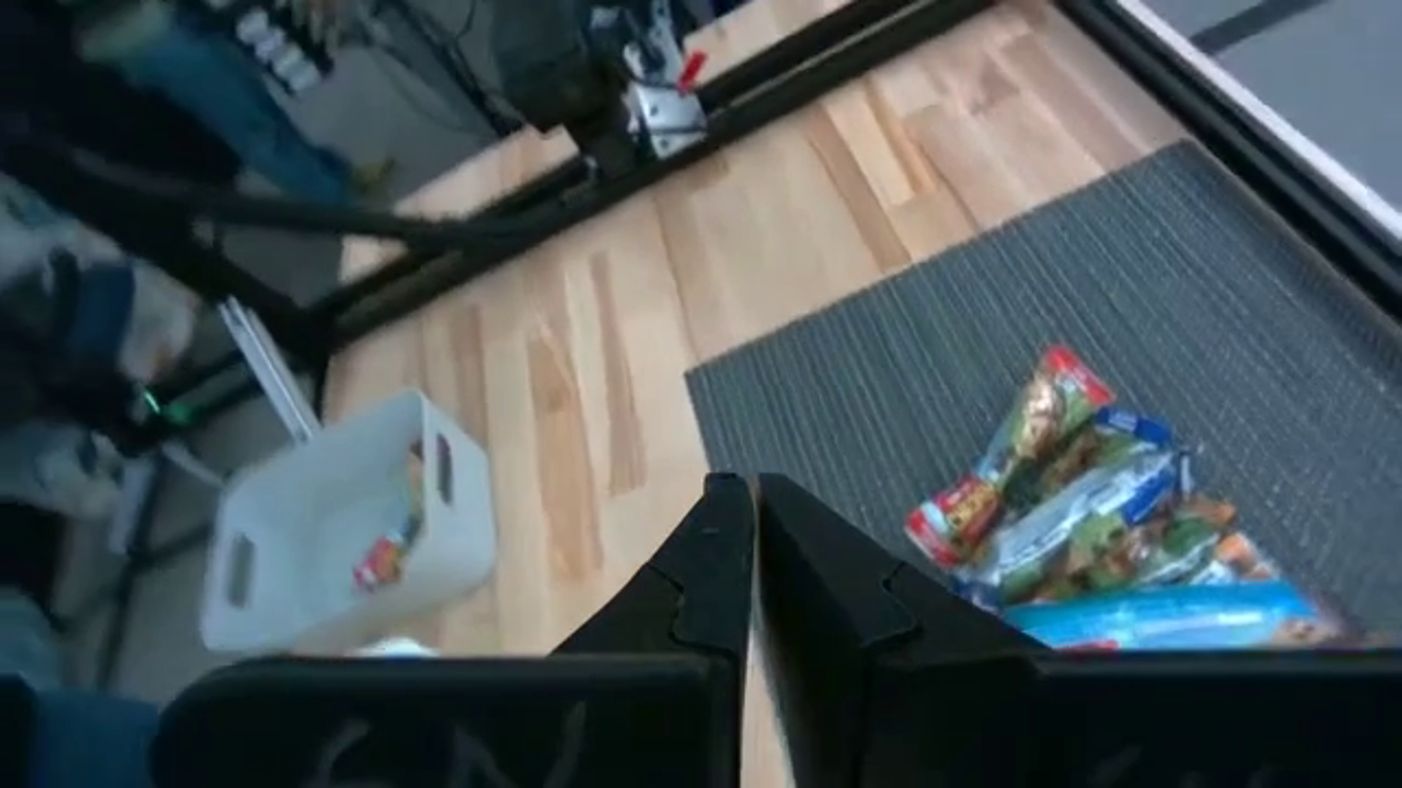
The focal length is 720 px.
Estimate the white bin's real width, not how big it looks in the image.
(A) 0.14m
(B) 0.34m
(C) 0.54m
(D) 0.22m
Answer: (D) 0.22m
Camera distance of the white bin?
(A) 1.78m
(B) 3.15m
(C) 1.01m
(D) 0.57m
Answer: (D) 0.57m
